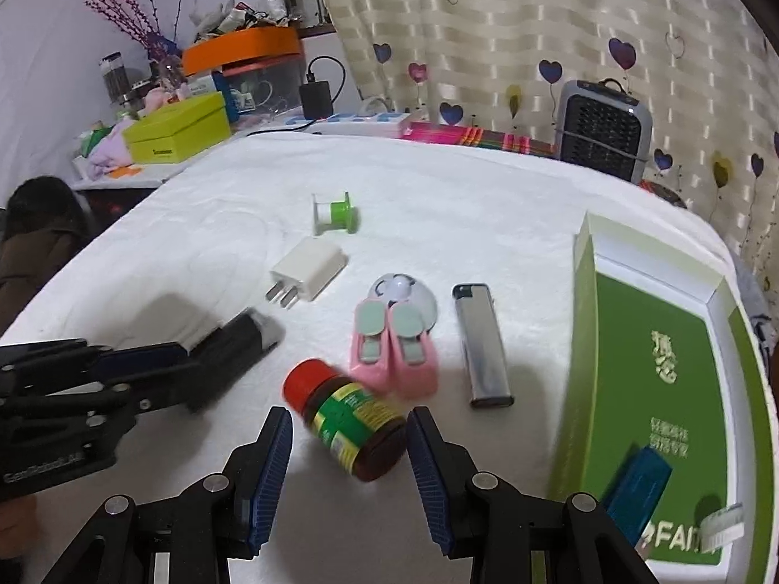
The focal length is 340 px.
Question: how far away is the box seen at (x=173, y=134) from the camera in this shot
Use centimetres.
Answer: 51.8 centimetres

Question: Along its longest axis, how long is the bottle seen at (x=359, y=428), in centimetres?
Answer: 6.0 centimetres

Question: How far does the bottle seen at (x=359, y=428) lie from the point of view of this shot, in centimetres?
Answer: 12.3 centimetres

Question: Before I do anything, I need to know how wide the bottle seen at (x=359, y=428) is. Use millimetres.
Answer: 27 millimetres

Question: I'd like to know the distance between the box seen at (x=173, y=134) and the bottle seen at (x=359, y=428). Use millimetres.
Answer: 662 millimetres

